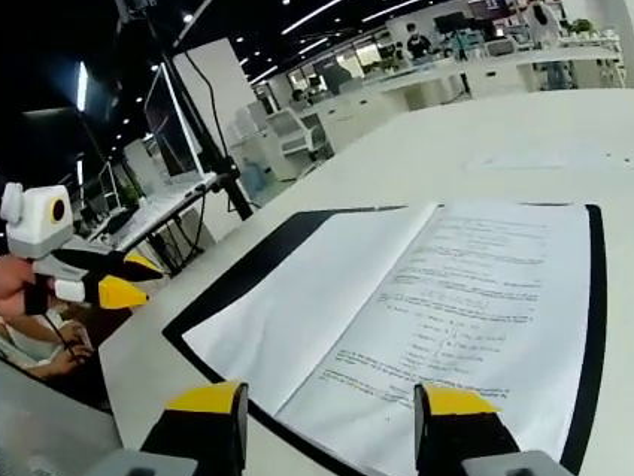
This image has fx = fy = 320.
Q: Tell me how far into the scene the surface at <507, 352> sits, measured from the camera. [millimetres]
A: 164 mm, roughly.
Q: Tell me how far into the scene the surface at <336, 287> sits, measured from the camera. [millimetres]
A: 318 mm, roughly.
Q: Tell me how far into the scene the surface at <270, 61> sits, measured from the camera. [millimetres]
A: 5077 mm, roughly.
Q: Tell me how far into the scene the surface at <475, 261> sits, measured from the camera. [millimetres]
A: 254 mm, roughly.
Q: Tell me how far into the scene the surface at <331, 14> sits, measured from the camera. [millimetres]
A: 4698 mm, roughly.
Q: Tell me how far into the scene the surface at <506, 218> sits, measured from the camera. [millimetres]
A: 283 mm, roughly.
Q: Tell me the distance from the camera to the surface at <510, 187>. [millimetres]
A: 347 mm.
